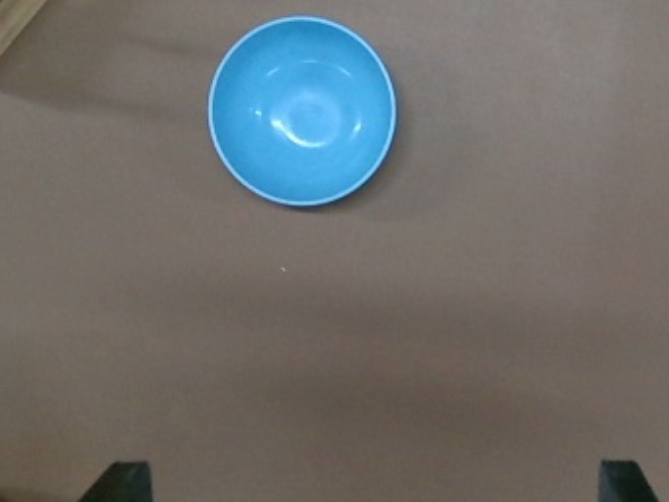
**Question:** Can you tell how far point (299, 53) is from the camera?
[A] 0.202 m
[B] 0.558 m
[C] 0.336 m
**Answer:** B

**Question:** Next, the distance between point (521, 413) and point (51, 51).
[A] 0.713 m
[B] 0.305 m
[C] 0.467 m
**Answer:** C

**Question:** is point (666, 40) closer than 1.3 m to the camera
[A] Yes
[B] No
**Answer:** A

**Question:** Quick one: depth of point (521, 413)?
[A] 0.597 m
[B] 0.950 m
**Answer:** A

**Question:** Tell me how far into the scene point (51, 51) sits, measured from the camera.
[A] 2.399 m
[B] 0.307 m
[C] 0.610 m
[D] 1.209 m
**Answer:** C

**Question:** Find the depth of point (537, 352).
[A] 0.209 m
[B] 0.351 m
[C] 0.589 m
**Answer:** C

